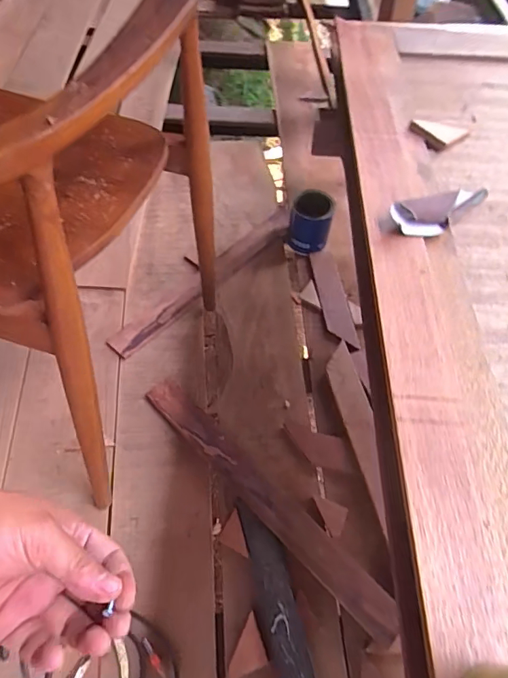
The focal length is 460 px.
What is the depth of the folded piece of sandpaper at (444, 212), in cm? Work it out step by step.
Endpoints: (389, 215), (487, 195)
True size ≈ 12.0 cm
Size in pixels = √((487 − 389)² + (215 − 195)²) = 100 px
Distance from the camera = focal length × true size ÷ size in pixels = 460 × 12.0 ÷ 100 = 55.2 cm
